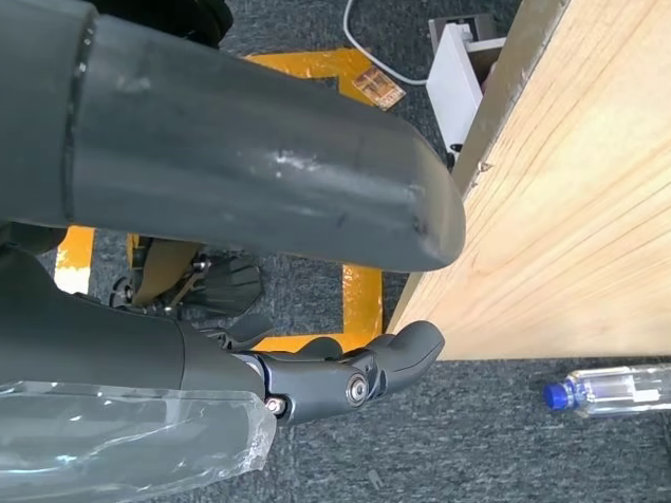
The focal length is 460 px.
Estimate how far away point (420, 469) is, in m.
0.577
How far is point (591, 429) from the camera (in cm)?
57.7
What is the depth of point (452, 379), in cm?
60.8
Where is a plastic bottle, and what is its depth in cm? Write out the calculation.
Location: (642, 387)
Endpoints: (638, 365), (641, 412)
Apparent size = √((641 - 638)² + (412 - 365)²) = 47 px
True size ≈ 5.7 cm
Depth = focal length × true size / apparent size = 460 × 5.7 / 47 = 55.8 cm
